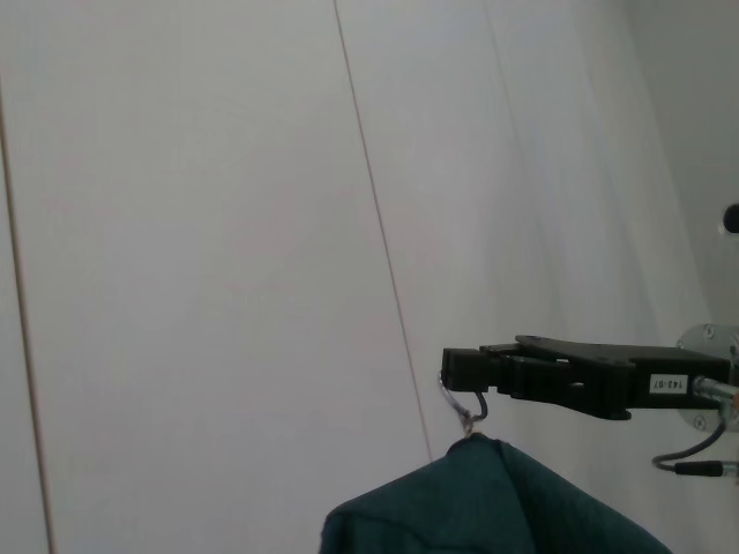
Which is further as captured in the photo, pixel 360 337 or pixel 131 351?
pixel 360 337

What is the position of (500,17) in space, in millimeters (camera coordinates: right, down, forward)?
(210, -399, 1075)

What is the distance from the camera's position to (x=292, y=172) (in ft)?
2.113

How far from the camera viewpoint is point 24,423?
41.7cm

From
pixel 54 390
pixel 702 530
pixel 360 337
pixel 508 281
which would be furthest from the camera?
pixel 702 530

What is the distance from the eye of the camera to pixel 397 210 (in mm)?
750

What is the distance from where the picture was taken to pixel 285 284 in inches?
23.68

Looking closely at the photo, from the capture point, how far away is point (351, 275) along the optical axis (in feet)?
2.194

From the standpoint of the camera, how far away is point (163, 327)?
0.502 meters

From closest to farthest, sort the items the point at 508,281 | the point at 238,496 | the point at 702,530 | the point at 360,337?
the point at 238,496
the point at 360,337
the point at 508,281
the point at 702,530

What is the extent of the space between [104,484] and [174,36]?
0.356 meters

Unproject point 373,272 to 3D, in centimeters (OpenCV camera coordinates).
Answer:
(1.1, -0.7, 69.3)

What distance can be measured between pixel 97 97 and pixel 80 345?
18.4cm

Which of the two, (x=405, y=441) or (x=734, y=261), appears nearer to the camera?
(x=405, y=441)

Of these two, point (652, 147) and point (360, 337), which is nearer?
point (360, 337)

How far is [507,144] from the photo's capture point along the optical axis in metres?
0.983

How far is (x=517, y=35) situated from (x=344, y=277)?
64.5 cm

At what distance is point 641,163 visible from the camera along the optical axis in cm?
139.9

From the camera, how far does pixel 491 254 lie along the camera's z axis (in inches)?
34.45

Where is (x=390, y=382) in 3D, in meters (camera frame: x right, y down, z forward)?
(0.027, 0.098, 0.671)

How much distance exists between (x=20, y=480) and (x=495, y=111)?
0.777 meters

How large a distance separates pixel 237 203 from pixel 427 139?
325mm

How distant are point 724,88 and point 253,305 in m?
1.305
